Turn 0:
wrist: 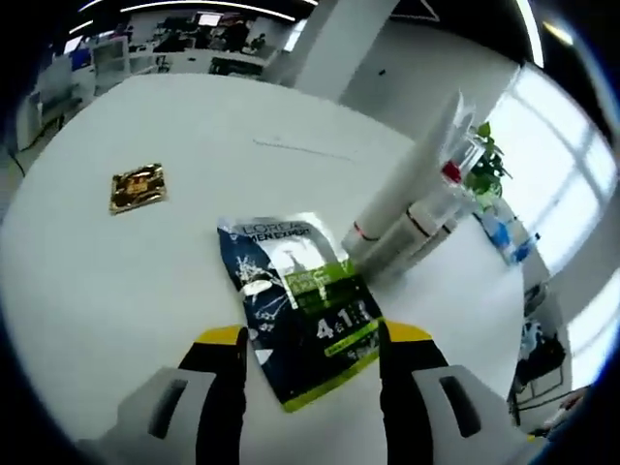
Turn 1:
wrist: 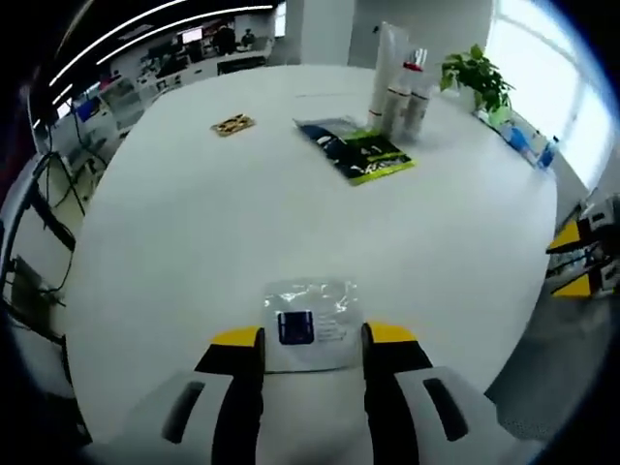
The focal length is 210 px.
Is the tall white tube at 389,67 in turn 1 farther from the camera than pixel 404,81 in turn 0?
no
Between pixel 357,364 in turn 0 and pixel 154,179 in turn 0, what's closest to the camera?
pixel 357,364 in turn 0
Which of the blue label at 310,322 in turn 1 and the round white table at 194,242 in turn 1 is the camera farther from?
round white table
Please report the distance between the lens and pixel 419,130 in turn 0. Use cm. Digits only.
206.5
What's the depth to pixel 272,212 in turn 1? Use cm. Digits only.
18.3
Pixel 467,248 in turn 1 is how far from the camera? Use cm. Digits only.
17.3
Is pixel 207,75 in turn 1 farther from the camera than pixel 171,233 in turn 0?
yes
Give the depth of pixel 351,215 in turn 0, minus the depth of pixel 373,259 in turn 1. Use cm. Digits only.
9.7
